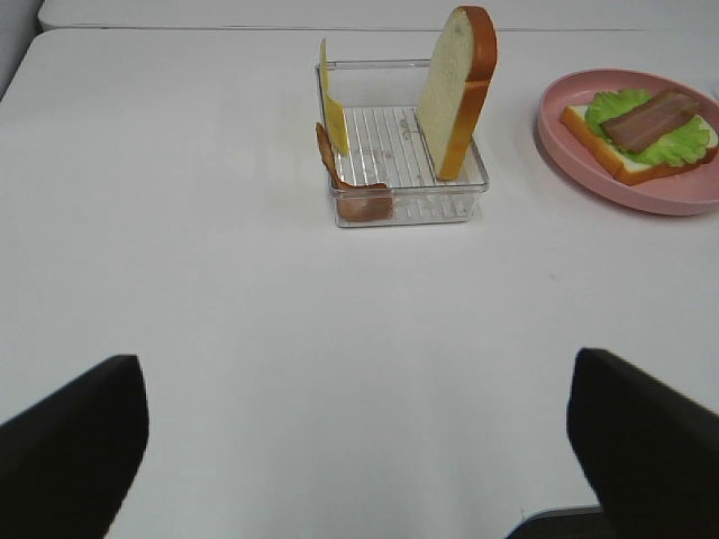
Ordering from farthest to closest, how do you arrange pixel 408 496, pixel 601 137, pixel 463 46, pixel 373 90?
pixel 373 90
pixel 601 137
pixel 463 46
pixel 408 496

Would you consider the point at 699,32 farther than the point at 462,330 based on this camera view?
Yes

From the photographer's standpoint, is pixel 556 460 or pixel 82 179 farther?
pixel 82 179

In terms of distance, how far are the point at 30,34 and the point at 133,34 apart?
119 mm

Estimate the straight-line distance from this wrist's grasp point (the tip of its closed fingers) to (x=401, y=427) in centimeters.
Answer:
26.5

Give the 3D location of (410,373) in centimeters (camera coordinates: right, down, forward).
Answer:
(3.8, 9.1, 39.5)

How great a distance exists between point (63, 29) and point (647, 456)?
74.7cm

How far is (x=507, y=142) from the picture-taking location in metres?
0.57

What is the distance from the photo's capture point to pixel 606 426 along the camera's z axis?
0.11m

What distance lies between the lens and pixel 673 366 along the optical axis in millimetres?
411

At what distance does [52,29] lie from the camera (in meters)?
0.66

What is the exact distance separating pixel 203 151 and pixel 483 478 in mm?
377

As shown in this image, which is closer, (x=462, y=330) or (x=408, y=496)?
(x=408, y=496)

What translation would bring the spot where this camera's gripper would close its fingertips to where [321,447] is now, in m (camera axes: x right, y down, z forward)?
(-0.023, 0.098, 0.236)

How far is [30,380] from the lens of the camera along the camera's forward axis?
37.5 centimetres

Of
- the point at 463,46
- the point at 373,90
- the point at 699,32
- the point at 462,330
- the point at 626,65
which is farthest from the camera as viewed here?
the point at 699,32

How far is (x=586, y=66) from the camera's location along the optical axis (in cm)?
67.6

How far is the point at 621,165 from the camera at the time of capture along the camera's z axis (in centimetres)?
52.5

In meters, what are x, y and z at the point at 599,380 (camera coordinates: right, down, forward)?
(0.047, 0.026, 0.108)

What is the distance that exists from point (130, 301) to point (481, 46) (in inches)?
13.21

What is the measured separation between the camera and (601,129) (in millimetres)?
552

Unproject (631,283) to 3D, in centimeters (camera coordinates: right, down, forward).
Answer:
(22.6, 3.2, 46.1)

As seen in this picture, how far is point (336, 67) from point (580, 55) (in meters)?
0.33

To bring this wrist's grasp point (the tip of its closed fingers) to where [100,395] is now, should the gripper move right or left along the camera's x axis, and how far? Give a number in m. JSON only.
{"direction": "left", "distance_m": 0.046}

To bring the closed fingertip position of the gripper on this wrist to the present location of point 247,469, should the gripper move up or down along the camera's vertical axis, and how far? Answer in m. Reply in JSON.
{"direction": "down", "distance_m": 0.107}

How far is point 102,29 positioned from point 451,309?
0.54m

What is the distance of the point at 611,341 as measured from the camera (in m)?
0.42
